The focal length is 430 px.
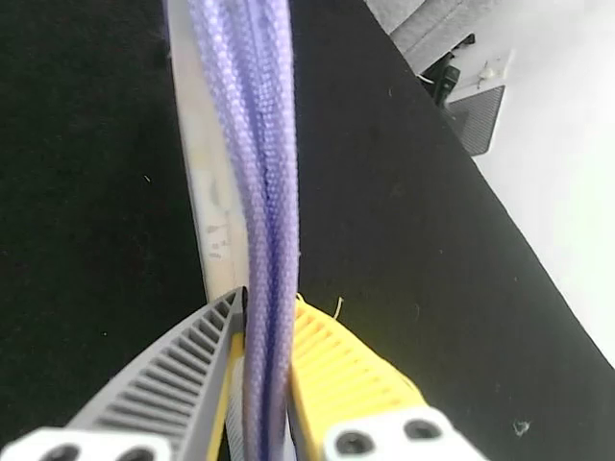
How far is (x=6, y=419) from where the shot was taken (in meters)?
0.174

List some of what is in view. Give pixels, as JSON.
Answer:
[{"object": "translucent purple flat pouch", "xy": [264, 192]}]
